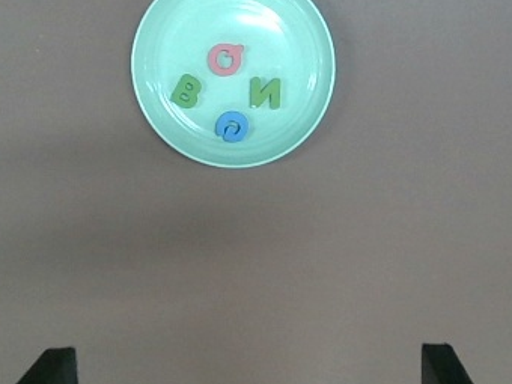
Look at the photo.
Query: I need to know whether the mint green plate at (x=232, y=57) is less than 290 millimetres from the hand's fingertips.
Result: No
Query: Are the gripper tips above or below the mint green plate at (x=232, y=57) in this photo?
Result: Below
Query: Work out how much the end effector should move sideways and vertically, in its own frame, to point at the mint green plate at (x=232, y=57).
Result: Left 40 millimetres / up 96 millimetres
